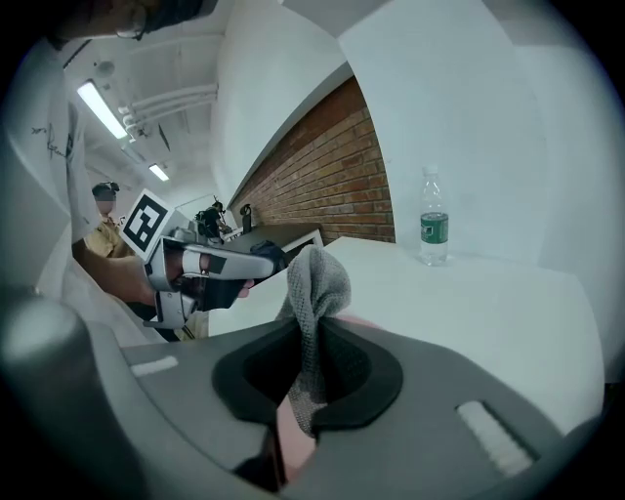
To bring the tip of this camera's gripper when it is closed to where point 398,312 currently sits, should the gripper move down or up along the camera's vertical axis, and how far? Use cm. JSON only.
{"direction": "down", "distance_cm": 7.1}

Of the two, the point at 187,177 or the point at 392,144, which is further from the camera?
the point at 187,177

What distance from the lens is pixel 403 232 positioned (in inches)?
16.37

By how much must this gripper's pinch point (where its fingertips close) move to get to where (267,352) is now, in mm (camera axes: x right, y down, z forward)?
(-15, -1, -46)

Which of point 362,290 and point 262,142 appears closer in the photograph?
point 362,290

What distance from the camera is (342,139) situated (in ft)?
2.03

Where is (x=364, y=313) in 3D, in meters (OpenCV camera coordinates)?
(0.101, 0.134, 0.260)

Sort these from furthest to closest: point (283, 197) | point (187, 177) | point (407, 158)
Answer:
point (187, 177) → point (283, 197) → point (407, 158)

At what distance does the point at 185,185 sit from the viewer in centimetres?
289.7

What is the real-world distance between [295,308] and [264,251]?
78.1 cm

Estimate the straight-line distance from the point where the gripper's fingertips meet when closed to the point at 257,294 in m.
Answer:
0.37

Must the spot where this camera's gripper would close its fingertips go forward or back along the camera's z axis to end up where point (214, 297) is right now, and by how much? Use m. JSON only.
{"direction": "forward", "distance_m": 0.073}

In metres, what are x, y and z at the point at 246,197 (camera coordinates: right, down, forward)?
(-1.089, -0.780, 2.265)

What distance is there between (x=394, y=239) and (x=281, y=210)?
1.11m

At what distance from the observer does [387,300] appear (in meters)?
0.27

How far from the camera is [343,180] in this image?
73.4 centimetres

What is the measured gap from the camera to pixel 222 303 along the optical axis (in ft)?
0.60

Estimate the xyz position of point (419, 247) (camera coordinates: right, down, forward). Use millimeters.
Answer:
(318, 8, 382)

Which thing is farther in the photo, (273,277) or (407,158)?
(273,277)

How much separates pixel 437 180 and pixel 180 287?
0.46m

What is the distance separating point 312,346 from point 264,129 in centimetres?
118.0

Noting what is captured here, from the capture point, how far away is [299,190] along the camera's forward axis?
3.526 feet

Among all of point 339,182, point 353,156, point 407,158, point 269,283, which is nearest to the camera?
point 407,158

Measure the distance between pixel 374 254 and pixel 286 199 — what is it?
1.05 meters

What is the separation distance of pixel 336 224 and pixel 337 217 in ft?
0.17

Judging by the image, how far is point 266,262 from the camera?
0.17 metres

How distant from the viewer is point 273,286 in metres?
0.44
